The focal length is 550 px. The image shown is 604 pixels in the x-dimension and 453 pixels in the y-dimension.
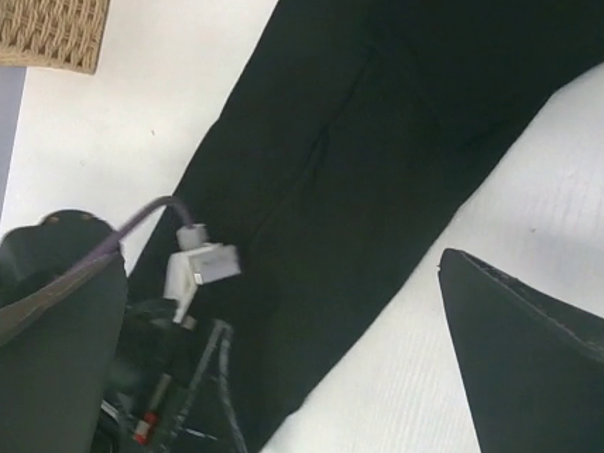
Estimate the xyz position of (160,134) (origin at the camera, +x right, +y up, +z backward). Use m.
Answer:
(-0.146, 0.094, -0.559)

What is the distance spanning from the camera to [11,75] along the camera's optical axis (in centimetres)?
79.2

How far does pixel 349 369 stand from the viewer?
42.4cm

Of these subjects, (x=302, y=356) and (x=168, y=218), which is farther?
(x=168, y=218)

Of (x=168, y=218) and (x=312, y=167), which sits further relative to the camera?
(x=168, y=218)

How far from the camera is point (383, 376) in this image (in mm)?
408

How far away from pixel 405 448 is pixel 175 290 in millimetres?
211

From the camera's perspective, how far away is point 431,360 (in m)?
0.387

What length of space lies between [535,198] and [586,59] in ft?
0.286

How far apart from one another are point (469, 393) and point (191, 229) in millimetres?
344

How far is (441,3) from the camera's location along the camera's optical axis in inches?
14.90

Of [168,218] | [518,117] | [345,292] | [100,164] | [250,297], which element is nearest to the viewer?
[518,117]

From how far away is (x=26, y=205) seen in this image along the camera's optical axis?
714 mm

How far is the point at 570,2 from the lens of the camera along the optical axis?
0.329 metres

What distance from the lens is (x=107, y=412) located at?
587mm

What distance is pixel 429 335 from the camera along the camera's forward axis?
38.8 centimetres

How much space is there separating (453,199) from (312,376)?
0.578ft

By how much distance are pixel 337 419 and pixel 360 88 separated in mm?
254

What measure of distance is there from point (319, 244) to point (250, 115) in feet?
0.447

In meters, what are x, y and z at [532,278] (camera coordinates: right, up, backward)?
(0.144, -0.032, -0.349)

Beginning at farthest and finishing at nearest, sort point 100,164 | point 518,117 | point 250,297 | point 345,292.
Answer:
point 100,164 → point 250,297 → point 345,292 → point 518,117

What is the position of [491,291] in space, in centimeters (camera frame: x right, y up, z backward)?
(3.9, -1.3, -11.6)

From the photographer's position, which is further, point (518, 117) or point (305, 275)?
point (305, 275)
